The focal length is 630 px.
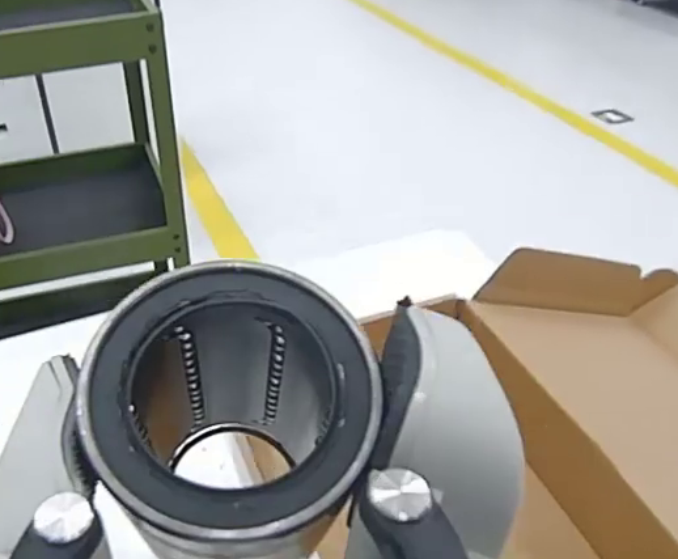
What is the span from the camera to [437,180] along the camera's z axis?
1.970m

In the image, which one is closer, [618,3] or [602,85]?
[602,85]

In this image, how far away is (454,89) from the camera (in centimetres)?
250.8

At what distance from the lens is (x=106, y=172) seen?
47.63 inches

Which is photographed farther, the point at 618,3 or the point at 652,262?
the point at 618,3

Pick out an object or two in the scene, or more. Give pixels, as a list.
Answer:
- hollow metal bearing [232,465]

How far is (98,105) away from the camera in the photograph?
6.247 ft

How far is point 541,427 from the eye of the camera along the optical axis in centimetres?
46.0

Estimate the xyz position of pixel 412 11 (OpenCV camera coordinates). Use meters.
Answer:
(0.334, -1.313, 3.276)

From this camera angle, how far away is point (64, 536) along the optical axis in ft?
0.250

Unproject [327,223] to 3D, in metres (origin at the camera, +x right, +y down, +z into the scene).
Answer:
(-0.048, -0.157, 1.792)

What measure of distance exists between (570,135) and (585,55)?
0.785 meters

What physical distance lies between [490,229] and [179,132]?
3.835 feet

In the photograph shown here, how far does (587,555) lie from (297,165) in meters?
1.748

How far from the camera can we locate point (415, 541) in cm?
8.1

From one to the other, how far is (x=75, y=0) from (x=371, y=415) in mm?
1134

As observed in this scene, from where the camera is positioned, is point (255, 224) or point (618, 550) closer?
point (618, 550)

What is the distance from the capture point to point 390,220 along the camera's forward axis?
180.0cm
